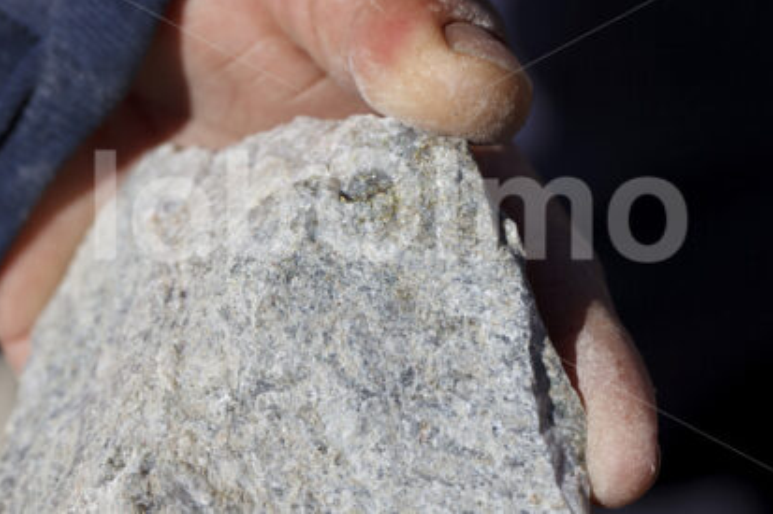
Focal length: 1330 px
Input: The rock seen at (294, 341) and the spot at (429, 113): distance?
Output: The distance separating the rock seen at (294, 341) and the spot at (429, 113) is roughly 5.1 cm.
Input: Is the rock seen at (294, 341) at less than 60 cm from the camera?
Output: yes
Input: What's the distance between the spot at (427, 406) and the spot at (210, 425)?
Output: The distance from the spot at (427, 406) to the spot at (210, 425) is 4.0 cm.
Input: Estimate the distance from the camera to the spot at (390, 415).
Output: The spot at (390, 415) has a depth from the camera of 24.0 cm.
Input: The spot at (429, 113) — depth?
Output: The z-distance from the camera to the spot at (429, 113) is 25.6 cm.
